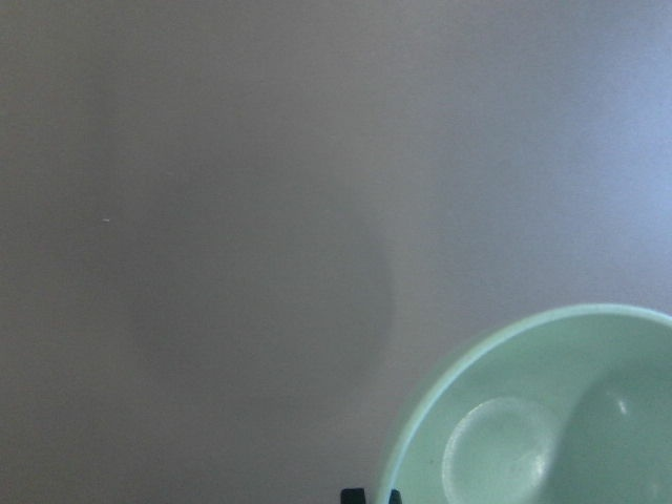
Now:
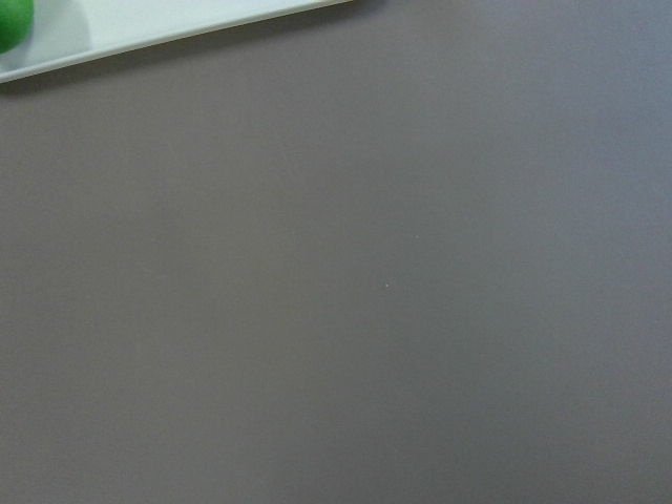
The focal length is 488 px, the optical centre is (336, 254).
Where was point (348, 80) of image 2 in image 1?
out of view
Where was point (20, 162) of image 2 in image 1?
out of view
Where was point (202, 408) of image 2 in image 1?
out of view
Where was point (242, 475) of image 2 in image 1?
out of view
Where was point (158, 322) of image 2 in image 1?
out of view
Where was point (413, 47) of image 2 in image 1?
out of view
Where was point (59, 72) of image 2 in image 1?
out of view
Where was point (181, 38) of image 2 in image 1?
out of view
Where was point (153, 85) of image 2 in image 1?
out of view
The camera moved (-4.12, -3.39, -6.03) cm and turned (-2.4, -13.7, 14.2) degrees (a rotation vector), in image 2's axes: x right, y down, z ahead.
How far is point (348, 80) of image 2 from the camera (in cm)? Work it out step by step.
Same point in image 1: out of view, so can't triangulate
Depth by eye ≈ 30.9 cm
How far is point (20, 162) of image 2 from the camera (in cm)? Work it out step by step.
Same point in image 1: out of view, so can't triangulate
Depth by eye ≈ 30.2 cm
